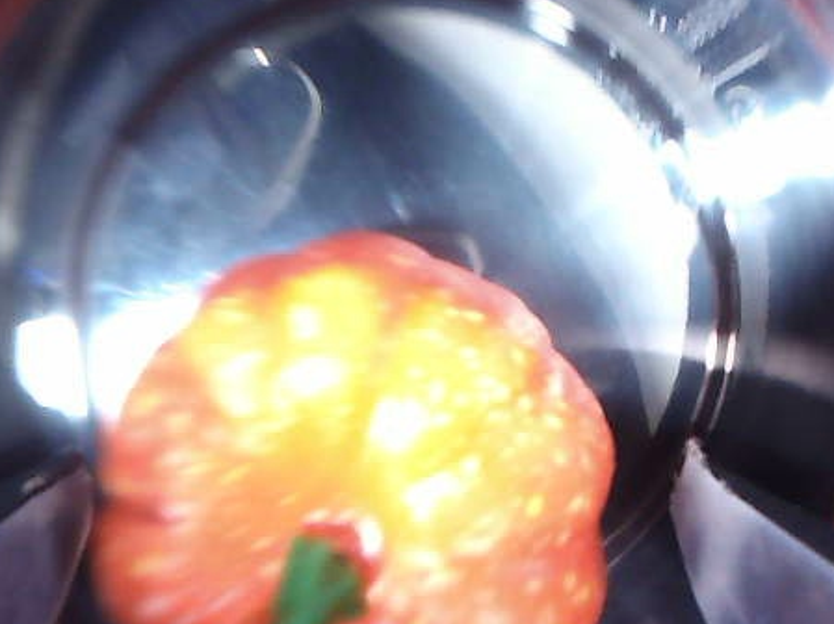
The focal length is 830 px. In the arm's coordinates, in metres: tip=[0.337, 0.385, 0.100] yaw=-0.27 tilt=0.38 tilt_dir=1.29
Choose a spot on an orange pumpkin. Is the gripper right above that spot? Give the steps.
Orange pumpkin: at (353, 407)
Spot straight below the gripper: (383, 473)
Error right in the picture ≈ -0.005 m
Error up in the picture ≈ 0.013 m
Picture right, in the arm's axes = (cos(yaw), sin(yaw)) = (cos(-0.27), sin(-0.27)) = (0.964, -0.267)
Picture up, in the arm's axes = (-sin(yaw), cos(yaw)) = (0.267, 0.964)
Move = error right × picture right + error up × picture up = -0.005 × (0.964, -0.267) + 0.013 × (0.267, 0.964) = (-0.001, 0.014) m
Target = tip + move = (0.337, 0.385) + (-0.001, 0.014) = (0.336, 0.399) m
Distance to move = √((-0.001)² + 0.014²) = 0.014 m
Lined up (within 0.02 m)? 0.014 < 0.02, so yes
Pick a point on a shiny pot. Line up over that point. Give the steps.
Shiny pot: at (519, 91)
Spot straight below the gripper: (383, 473)
Error right in the picture ≈ 0.022 m
Error up in the picture ≈ 0.063 m
Picture right, in the arm's axes = (cos(yaw), sin(yaw)) = (cos(-0.27), sin(-0.27)) = (0.964, -0.267)
Picture up, in the arm's axes = (-sin(yaw), cos(yaw)) = (0.267, 0.964)
Move = error right × picture right + error up × picture up = 0.022 × (0.964, -0.267) + 0.063 × (0.267, 0.964) = (0.038, 0.055) m
Target = tip + move = (0.337, 0.385) + (0.038, 0.055) = (0.375, 0.440) m
Distance to move = √(0.038² + 0.055²) = 0.067 m
Lined up before the move (within 0.02 m)? 0.067 ≥ 0.02, so no
